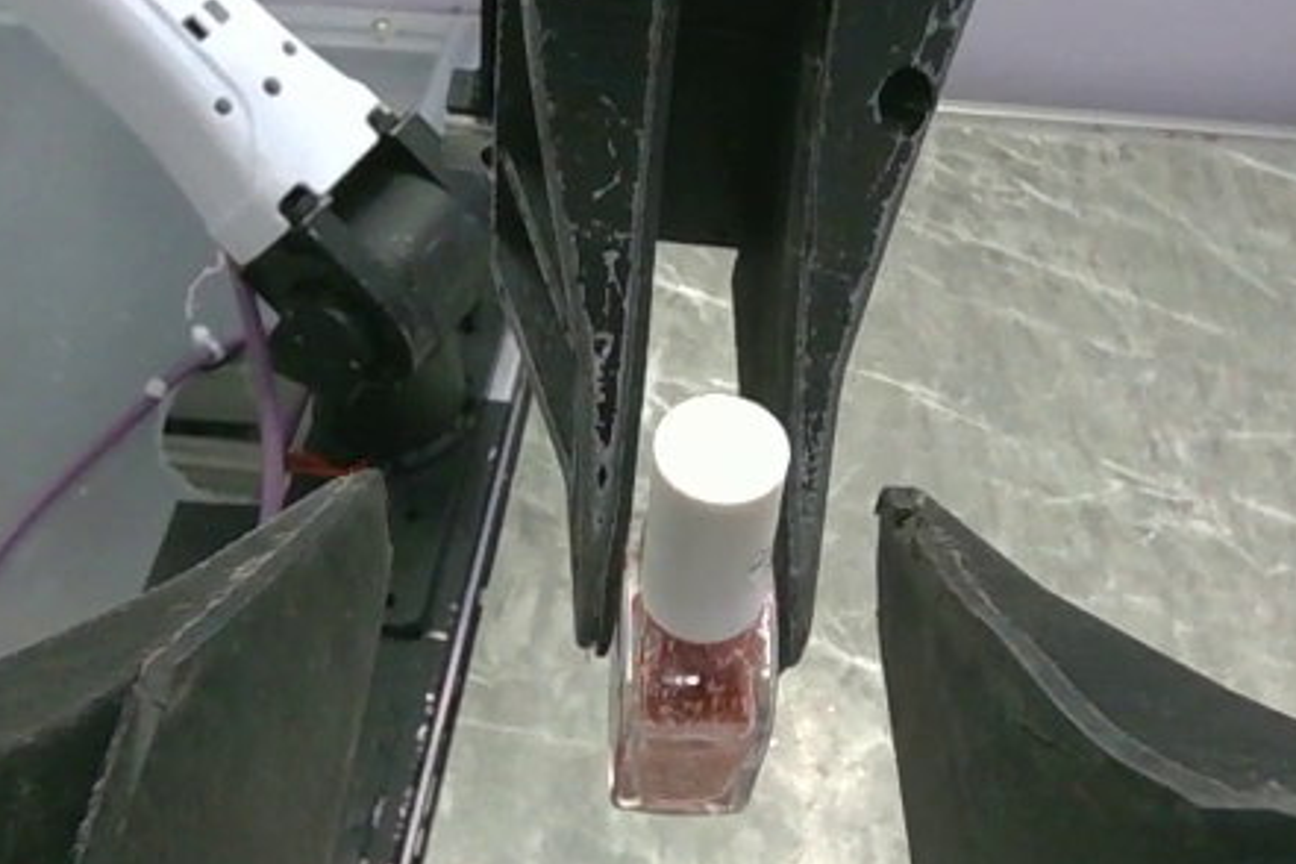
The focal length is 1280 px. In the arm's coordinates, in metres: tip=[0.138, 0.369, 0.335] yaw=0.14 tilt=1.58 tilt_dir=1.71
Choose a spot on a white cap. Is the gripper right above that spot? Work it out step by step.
White cap: pixel (718, 439)
Going straight down, the gripper lands at: (628, 542)
Gap right in the image ~ 0.011 m
Gap up in the image ~ 0.006 m
Image right, in the arm's axes = (cos(yaw), sin(yaw)) = (cos(0.14), sin(0.14)) = (0.990, 0.140)
Image up, in the arm's axes = (-sin(yaw), cos(yaw)) = (-0.140, 0.990)
Move = gap right * image right + gap up * image up = 0.011 * (0.990, 0.140) + 0.006 * (-0.140, 0.990) = (0.010, 0.007) m
New position = tip + move = (0.138, 0.369) + (0.010, 0.007) = (0.148, 0.376) m
Length of the move = sqrt(0.010**2 + 0.007**2) = 0.012 m
Lined up (within 0.02 m)? 0.012 < 0.02, so yes
